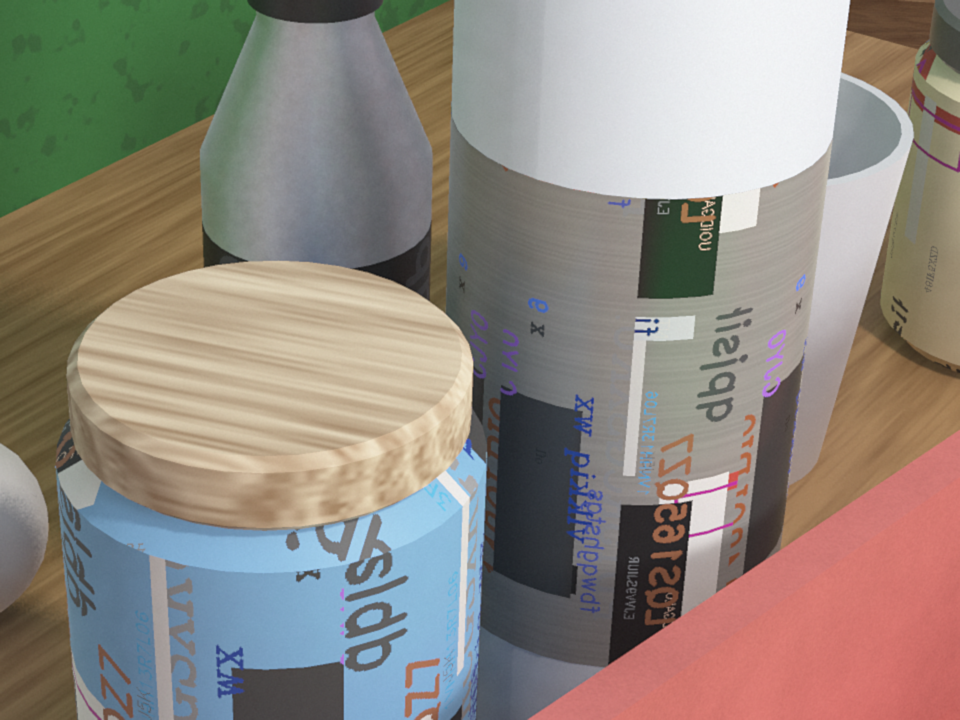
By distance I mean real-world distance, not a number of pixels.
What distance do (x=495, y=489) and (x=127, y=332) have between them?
0.09 meters

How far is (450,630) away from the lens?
1.268 feet

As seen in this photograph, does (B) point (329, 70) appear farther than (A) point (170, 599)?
Yes

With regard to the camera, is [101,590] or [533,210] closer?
[101,590]

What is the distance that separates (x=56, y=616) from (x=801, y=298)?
0.682ft

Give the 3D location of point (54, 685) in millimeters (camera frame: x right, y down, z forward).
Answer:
(-100, 76, 500)

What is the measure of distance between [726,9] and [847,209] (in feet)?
0.52

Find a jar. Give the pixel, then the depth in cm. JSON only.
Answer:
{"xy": [272, 501], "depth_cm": 35.3}

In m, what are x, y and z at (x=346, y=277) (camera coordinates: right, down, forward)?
(-0.025, -0.016, 0.404)

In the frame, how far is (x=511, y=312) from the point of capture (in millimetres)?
416

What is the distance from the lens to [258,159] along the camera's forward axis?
46.5 centimetres

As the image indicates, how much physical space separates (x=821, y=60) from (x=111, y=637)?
0.547 feet

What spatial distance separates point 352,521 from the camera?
0.36 meters

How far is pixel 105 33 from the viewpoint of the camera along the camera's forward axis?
717 mm

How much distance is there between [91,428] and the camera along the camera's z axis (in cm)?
36.3

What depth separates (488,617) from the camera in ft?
1.50

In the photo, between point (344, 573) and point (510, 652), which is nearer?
point (344, 573)

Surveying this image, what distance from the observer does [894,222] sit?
0.64m
